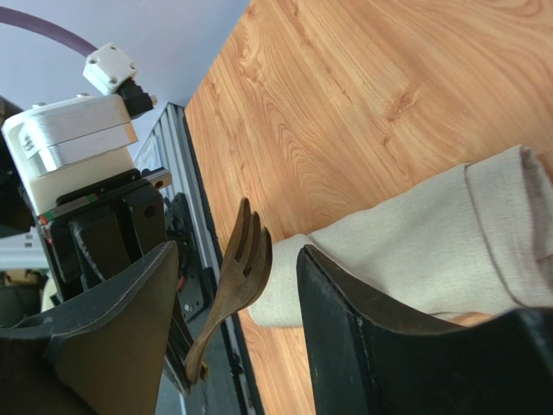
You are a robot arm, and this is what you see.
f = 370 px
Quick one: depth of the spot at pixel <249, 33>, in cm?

Around 52.3cm.

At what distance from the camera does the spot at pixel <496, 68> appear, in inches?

Around 10.7in.

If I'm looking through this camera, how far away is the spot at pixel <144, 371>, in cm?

Around 9.5cm.

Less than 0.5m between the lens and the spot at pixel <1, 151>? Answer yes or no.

Yes.

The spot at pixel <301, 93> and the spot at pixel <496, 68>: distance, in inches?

Around 7.7in.

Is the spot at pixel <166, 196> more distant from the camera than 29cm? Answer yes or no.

Yes.

